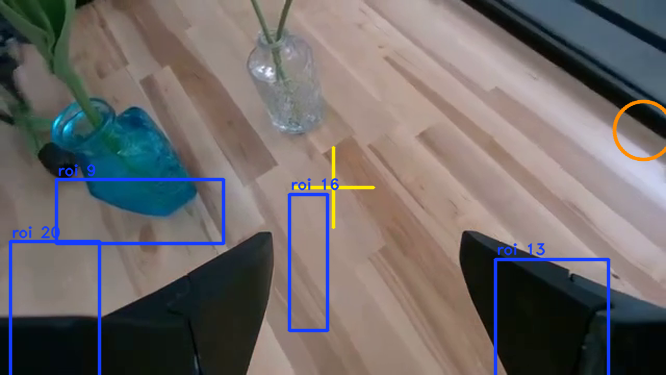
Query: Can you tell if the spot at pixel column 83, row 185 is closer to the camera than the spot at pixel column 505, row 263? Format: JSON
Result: {"result": false}
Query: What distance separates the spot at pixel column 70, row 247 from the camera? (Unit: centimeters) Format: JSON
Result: {"result_cm": 35.3}
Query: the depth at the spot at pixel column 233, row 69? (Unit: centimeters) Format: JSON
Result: {"result_cm": 43.9}
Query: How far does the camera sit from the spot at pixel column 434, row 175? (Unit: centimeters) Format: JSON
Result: {"result_cm": 34.1}
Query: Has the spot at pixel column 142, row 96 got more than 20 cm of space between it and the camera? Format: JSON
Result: {"result": true}
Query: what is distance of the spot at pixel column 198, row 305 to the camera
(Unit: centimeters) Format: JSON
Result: {"result_cm": 6.2}
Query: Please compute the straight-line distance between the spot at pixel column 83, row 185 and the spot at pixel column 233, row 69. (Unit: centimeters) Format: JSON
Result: {"result_cm": 22.4}
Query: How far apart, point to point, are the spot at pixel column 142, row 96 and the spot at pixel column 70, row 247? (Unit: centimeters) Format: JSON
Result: {"result_cm": 20.1}
